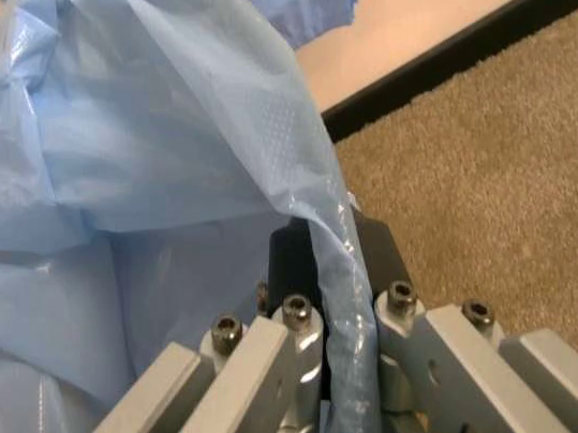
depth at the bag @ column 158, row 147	12.7 centimetres.
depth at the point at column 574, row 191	36.5 centimetres.
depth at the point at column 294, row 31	35.8 centimetres.
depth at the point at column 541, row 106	41.4 centimetres.
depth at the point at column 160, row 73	11.4 centimetres.
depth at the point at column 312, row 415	9.1 centimetres.
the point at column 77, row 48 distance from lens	12.1 centimetres.
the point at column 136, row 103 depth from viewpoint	12.2 centimetres.
